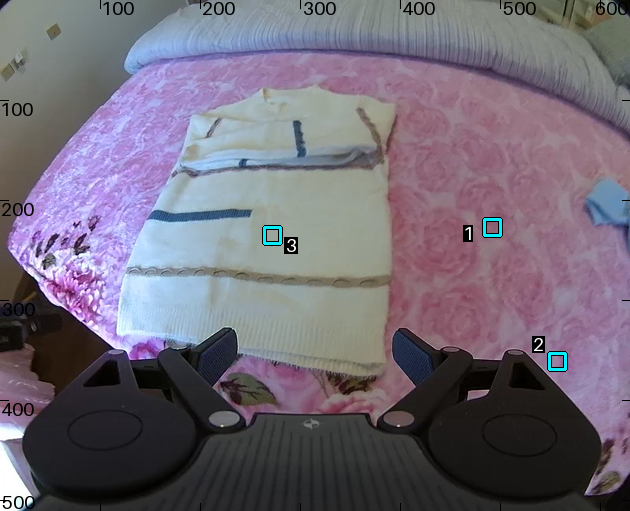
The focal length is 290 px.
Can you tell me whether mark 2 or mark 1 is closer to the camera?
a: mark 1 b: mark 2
b

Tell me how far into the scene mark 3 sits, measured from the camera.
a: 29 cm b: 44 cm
b

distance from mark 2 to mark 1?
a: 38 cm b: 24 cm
b

